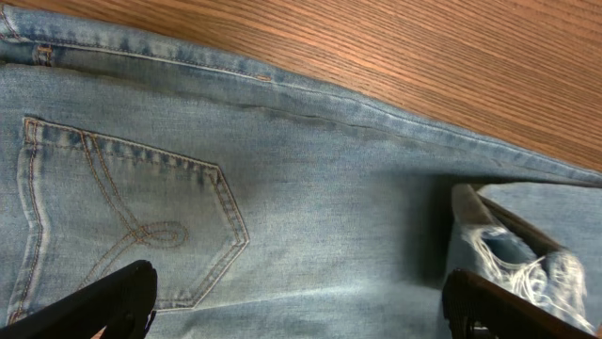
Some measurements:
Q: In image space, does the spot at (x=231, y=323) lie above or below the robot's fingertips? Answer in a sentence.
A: In the camera image, the spot at (x=231, y=323) is below the robot's fingertips.
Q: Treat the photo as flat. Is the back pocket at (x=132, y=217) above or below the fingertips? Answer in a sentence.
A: In the photo, the back pocket at (x=132, y=217) is above the fingertips.
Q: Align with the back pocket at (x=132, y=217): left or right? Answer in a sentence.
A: Relative to the gripper, the back pocket at (x=132, y=217) is on the left.
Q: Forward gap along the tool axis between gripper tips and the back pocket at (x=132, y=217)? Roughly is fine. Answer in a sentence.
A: Along the gripper's pointing direction, the back pocket at (x=132, y=217) lies ahead of the fingertips by 5 in.
